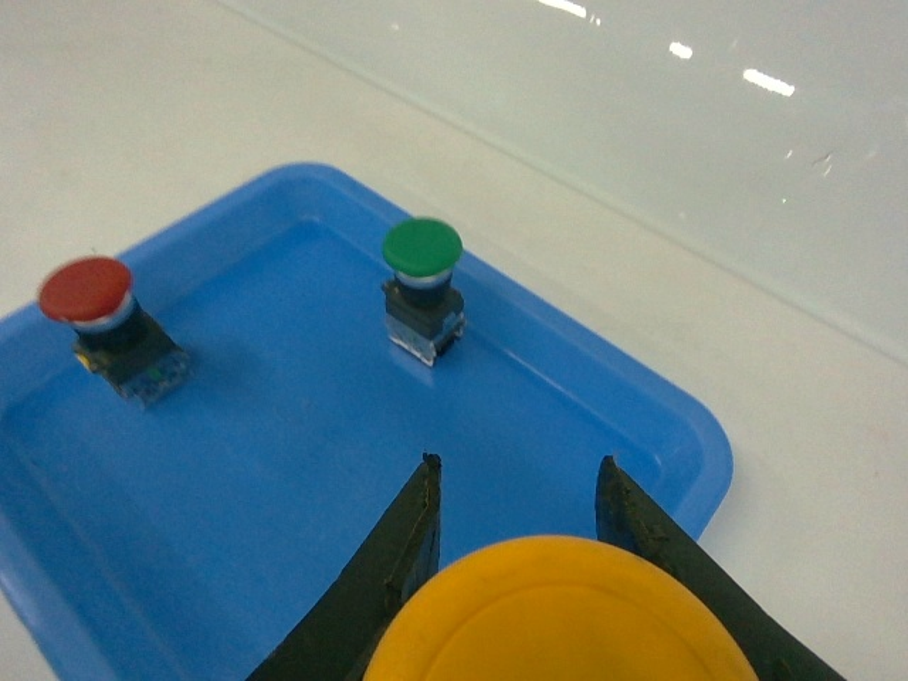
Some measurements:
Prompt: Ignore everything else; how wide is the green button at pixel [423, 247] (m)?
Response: 0.04 meters, roughly.

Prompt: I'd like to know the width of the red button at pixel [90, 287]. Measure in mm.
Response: Probably around 37 millimeters.

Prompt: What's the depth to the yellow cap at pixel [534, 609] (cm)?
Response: 6 centimeters from the camera.

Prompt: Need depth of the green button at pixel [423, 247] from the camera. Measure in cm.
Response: Somewhere near 26 centimeters.

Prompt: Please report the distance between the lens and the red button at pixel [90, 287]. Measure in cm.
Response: It's roughly 25 centimeters from the lens.

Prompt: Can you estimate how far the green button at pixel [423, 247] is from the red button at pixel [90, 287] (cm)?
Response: Just about 15 centimeters.

